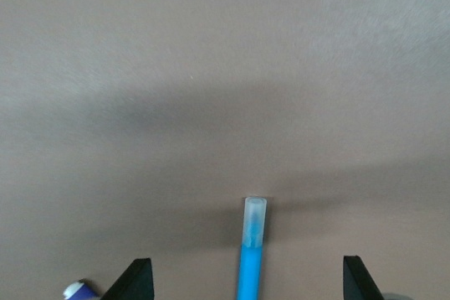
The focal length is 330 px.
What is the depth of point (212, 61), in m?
0.220
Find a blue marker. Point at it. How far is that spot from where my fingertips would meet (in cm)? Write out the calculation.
Where the fingertips would meet: at (248, 262), depth: about 16.4 cm
Blue marker: at (249, 277), depth: about 24.4 cm
Ahead = object depth - fingertip depth = 24.4 - 16.4 = 8.0 cm
Right of the fingertips: about -0.4 cm
Down from the fingertips: about 4.1 cm
Total distance = sqrt(ahead^2 + right^2 + down^2) = sqrt(8.0^2 + (-0.4)^2 + 4.1^2) = 9.0 cm
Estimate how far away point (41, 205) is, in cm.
25.0
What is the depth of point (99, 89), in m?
0.227
